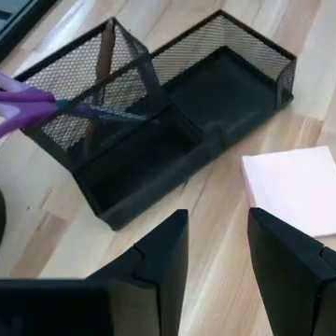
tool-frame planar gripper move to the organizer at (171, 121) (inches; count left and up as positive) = [+1.2, +0.1]
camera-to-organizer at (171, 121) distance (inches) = 10.9
